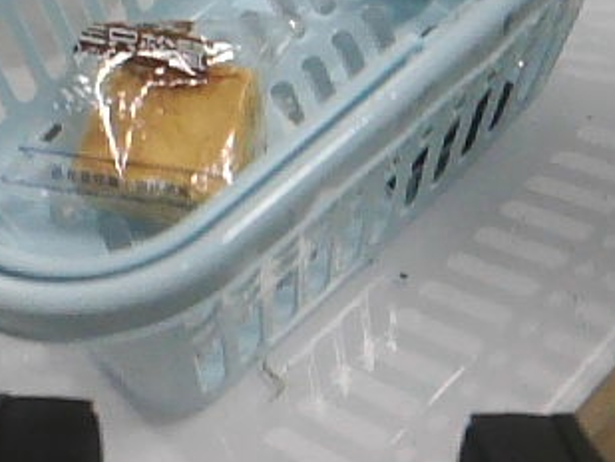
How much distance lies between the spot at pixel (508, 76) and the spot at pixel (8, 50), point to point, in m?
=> Approx. 0.220 meters
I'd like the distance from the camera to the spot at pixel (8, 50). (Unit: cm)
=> Approx. 43.8 centimeters
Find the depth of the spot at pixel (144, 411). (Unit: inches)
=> Approx. 16.4 inches
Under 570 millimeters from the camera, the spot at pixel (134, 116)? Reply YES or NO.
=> YES
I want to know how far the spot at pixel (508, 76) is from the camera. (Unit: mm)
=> Approx. 404 millimeters
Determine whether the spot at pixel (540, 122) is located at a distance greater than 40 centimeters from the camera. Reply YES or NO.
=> YES
